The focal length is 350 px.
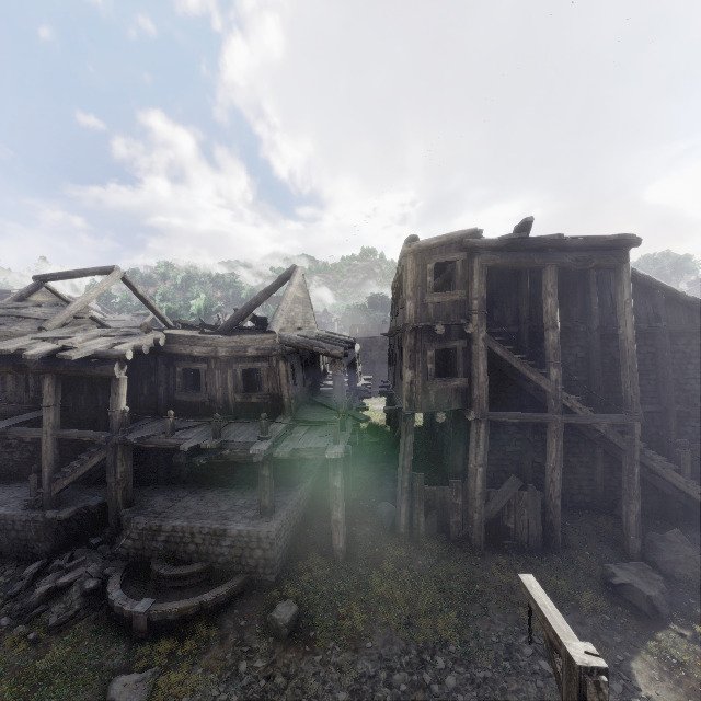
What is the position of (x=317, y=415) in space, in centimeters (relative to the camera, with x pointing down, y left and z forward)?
(253, 130, 1359)

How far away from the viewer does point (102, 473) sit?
13359mm

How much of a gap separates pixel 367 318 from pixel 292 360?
5479 cm

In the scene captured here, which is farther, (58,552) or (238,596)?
(58,552)

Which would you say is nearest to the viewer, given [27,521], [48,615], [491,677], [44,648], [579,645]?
[579,645]

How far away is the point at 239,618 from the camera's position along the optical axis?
8883mm

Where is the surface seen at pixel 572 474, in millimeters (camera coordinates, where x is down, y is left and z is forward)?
(4633, -8266, 13062)

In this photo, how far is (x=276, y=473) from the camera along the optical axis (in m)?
13.0

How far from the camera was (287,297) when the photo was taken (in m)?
14.6

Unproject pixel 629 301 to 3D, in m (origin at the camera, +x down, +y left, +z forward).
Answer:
(-1.51, -8.64, 10.86)

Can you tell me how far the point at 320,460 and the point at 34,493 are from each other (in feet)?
32.3

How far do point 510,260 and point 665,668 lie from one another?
34.5 ft

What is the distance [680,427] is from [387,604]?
12.3m

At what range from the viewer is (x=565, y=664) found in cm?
362

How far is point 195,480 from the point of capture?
43.7ft

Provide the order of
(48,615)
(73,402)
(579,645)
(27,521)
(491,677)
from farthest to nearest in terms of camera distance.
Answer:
1. (73,402)
2. (27,521)
3. (48,615)
4. (491,677)
5. (579,645)

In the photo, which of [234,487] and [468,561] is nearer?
[468,561]

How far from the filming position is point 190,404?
13.3 meters

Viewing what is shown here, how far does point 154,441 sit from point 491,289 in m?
12.7

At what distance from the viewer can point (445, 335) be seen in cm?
1145

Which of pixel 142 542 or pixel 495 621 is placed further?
pixel 142 542

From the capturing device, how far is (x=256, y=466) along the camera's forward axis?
13055 millimetres

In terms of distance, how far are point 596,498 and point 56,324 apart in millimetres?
21912
